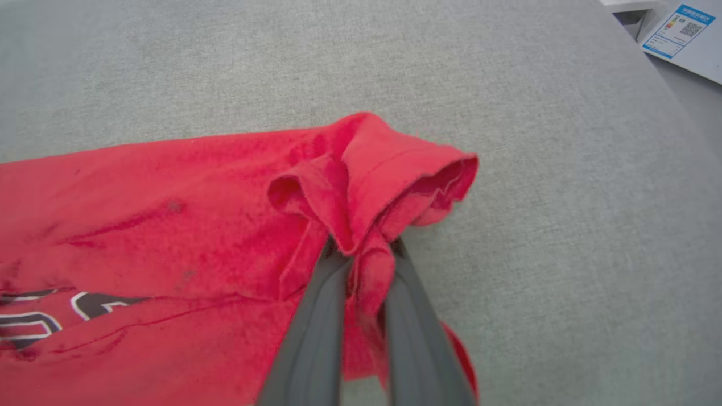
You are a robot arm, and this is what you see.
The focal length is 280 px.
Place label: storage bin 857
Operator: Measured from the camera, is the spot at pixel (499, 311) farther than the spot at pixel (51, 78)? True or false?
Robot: false
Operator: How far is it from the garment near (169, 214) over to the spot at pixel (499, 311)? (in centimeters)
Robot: around 18.6 cm
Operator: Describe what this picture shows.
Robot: A gripper is pinching a piece of red fabric with a black and white design, which lies on a grey surface.
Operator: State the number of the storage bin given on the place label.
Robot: The storage bin number is 857.
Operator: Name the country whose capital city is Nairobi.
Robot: Kenya
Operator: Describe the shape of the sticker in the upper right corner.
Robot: The sticker is rectangular.
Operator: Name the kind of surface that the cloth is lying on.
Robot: A plain grey, fabric-like surface
